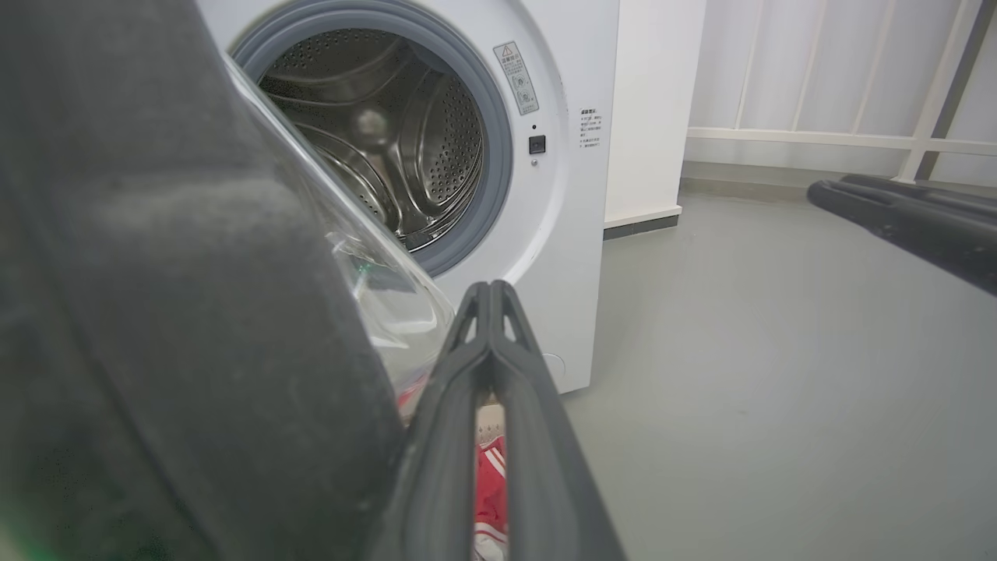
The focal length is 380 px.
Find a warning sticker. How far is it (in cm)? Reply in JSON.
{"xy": [515, 79], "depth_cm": 45.0}
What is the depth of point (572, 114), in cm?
46.8
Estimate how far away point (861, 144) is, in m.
1.388
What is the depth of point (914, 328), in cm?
82.3
